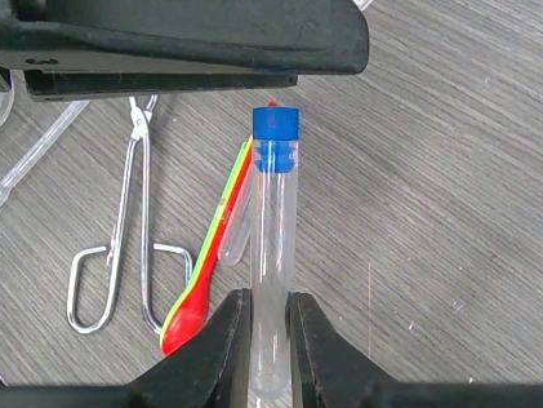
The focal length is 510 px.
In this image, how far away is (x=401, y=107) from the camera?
0.26 meters

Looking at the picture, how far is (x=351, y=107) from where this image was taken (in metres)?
0.27

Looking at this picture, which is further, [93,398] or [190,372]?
[190,372]

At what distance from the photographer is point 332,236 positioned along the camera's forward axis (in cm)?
25.3

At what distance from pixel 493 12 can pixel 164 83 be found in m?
0.20

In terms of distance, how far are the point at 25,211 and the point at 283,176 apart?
0.759ft

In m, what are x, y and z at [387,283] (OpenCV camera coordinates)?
(0.055, 0.038, 0.239)

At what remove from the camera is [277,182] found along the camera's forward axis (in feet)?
0.46

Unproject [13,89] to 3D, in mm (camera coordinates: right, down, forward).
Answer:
(-169, -75, 339)

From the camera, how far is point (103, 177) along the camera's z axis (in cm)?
30.2

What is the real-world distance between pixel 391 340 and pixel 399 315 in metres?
0.01

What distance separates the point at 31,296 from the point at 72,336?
38 millimetres

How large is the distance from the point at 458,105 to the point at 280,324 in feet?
0.54

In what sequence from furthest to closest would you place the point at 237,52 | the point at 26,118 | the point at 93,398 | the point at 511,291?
the point at 26,118, the point at 511,291, the point at 237,52, the point at 93,398

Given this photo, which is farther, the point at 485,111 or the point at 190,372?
the point at 485,111

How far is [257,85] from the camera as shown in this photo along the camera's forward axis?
161 millimetres

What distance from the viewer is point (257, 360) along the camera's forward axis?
149 mm

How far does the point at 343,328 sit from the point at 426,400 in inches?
8.35

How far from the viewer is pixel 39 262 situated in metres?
0.30

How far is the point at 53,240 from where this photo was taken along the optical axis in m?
0.30

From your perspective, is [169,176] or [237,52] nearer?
[237,52]

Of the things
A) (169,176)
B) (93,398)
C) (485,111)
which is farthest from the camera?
(169,176)

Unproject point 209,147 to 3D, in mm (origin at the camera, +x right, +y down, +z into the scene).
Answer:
(-35, -31, 287)
